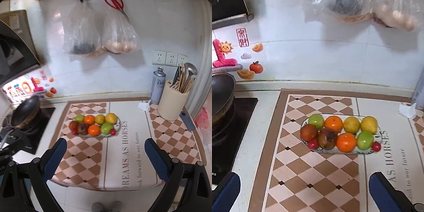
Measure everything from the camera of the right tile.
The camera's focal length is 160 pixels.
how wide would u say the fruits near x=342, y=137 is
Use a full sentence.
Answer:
The width of the fruits near x=342, y=137 is 0.062 meters.
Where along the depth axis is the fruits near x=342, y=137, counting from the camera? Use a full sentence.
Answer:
In this image, the depth of the fruits near x=342, y=137 is roughly 0.472 meters.
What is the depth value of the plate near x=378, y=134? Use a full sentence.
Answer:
Along the camera's viewing axis, the plate near x=378, y=134 is 0.511 meters out.
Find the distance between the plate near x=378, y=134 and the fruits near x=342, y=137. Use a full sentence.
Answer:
The distance of the plate near x=378, y=134 from the fruits near x=342, y=137 is about 0.145 meters.
